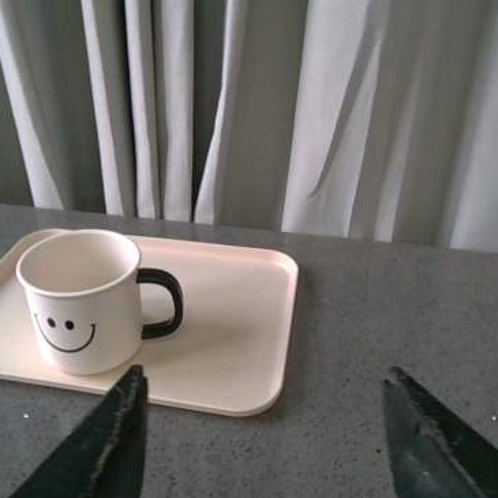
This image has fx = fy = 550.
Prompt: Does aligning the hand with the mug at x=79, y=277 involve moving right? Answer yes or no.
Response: No

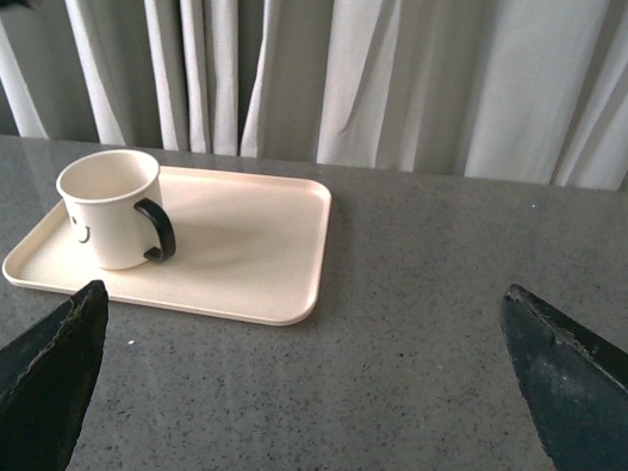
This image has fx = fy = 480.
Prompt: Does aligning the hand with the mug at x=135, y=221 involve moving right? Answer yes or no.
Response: No

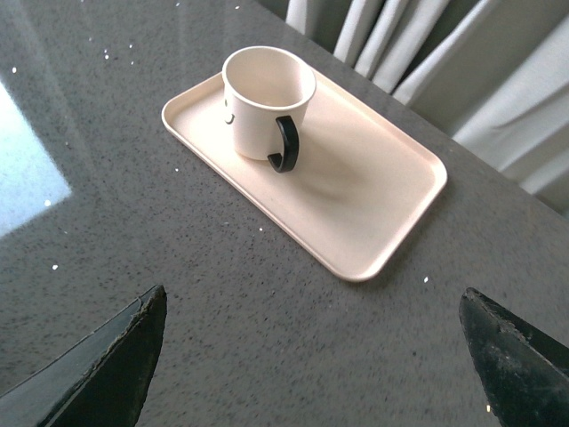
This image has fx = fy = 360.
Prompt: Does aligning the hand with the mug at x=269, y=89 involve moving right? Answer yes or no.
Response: No

